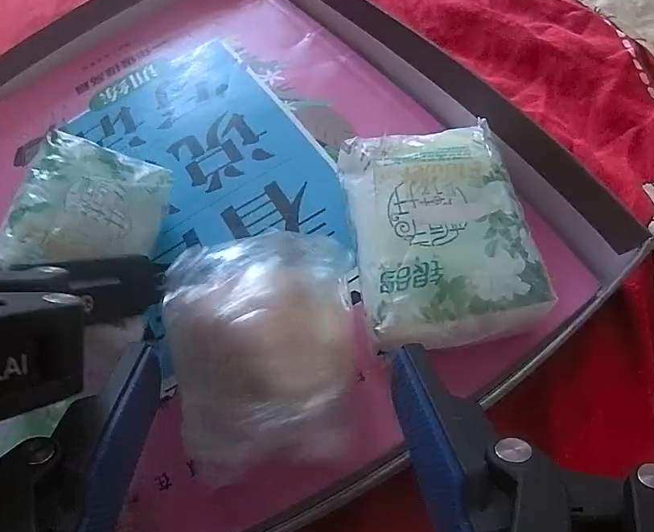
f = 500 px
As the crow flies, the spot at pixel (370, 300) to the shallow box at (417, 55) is 11.2 cm.
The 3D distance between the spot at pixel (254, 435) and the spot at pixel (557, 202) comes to 12.4 cm.
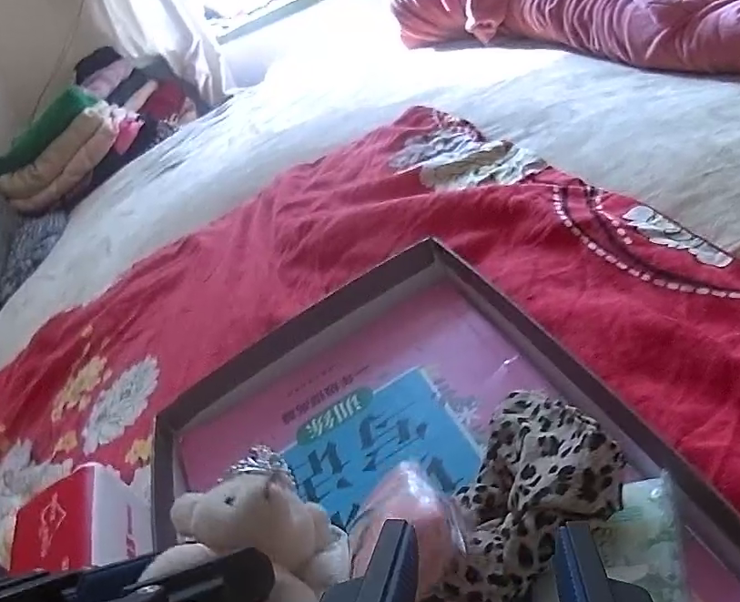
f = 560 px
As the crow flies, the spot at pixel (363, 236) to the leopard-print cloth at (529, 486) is 31.9 cm.
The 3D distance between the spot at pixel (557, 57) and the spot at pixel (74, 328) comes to 73.9 cm.
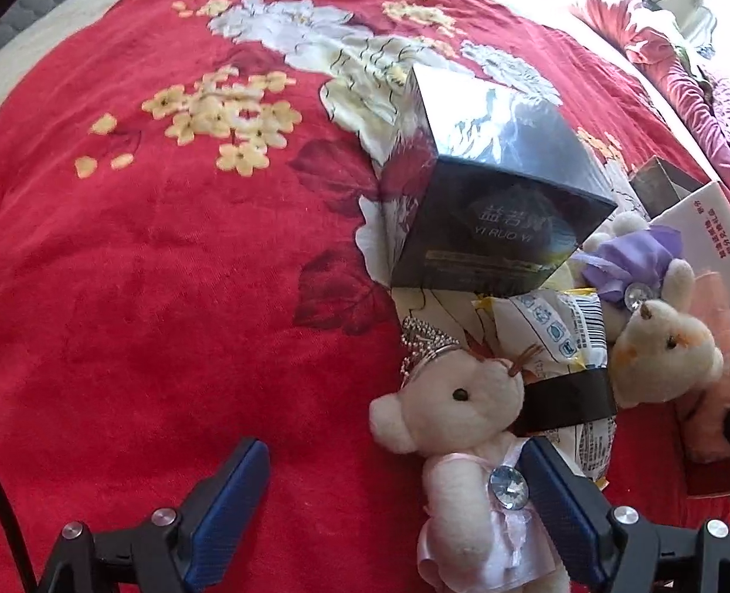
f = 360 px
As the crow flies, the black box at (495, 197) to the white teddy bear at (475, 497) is 9.2 cm.
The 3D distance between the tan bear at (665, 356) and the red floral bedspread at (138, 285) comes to 22.0 cm.
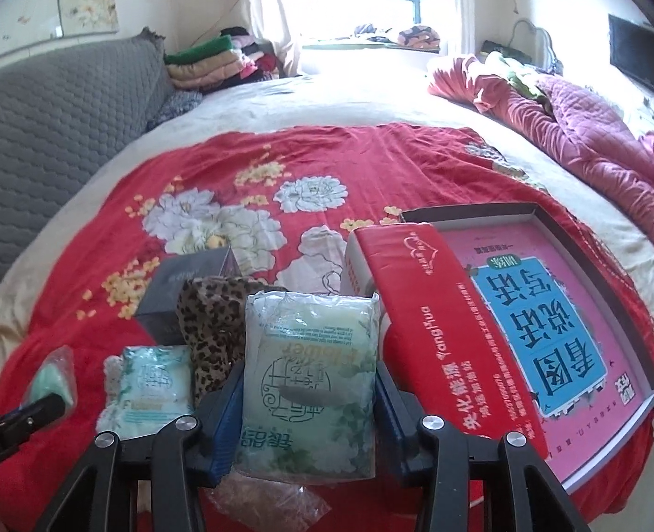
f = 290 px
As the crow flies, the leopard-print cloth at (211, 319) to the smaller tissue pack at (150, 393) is 6.3 cm.
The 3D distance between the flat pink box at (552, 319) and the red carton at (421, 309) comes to 19.4 cm.
